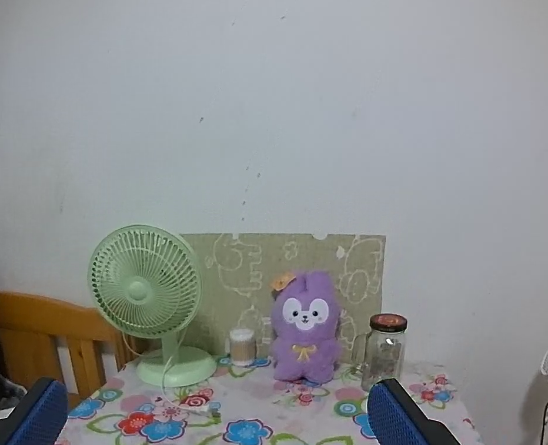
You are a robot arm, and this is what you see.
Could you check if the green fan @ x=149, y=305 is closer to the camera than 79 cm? Yes
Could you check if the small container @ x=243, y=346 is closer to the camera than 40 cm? No
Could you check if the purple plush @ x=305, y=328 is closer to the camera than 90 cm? Yes
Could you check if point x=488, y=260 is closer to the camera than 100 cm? Yes
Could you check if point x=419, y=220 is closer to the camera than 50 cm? No
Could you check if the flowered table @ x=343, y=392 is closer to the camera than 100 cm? Yes
